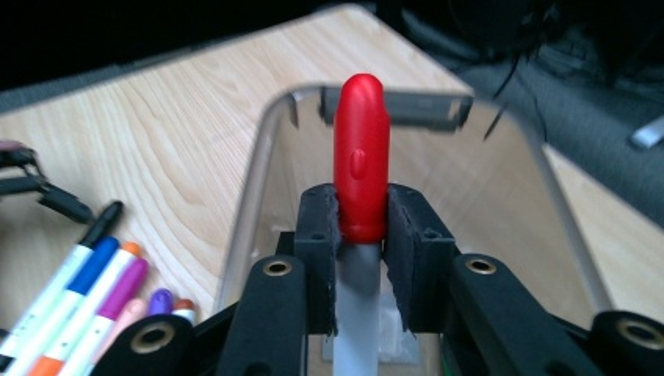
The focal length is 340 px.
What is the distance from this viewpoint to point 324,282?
0.241ft

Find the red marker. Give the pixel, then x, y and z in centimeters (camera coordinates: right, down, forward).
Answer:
(360, 157), at (0.8, -0.9, 9.6)

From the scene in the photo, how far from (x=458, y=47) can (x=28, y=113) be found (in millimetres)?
1542

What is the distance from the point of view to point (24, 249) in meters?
0.281

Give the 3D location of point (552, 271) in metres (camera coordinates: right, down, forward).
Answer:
(0.114, 0.043, 0.175)

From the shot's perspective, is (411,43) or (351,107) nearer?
(351,107)

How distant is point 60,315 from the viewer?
24.0cm

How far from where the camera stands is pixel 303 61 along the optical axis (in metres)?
0.441

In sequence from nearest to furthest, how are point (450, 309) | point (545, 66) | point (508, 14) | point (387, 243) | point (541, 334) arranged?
point (541, 334) < point (450, 309) < point (387, 243) < point (508, 14) < point (545, 66)

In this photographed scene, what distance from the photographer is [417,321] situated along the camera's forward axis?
0.253 ft

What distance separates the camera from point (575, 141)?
4.177ft

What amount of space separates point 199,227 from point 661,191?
4.923ft

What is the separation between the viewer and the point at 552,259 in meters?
0.175

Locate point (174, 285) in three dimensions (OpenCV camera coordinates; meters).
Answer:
(-0.124, 0.078, 0.269)

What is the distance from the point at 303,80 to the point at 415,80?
14.2 cm

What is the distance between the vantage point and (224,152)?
349 millimetres

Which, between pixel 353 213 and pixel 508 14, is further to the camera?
pixel 508 14

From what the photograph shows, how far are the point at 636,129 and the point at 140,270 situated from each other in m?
1.732
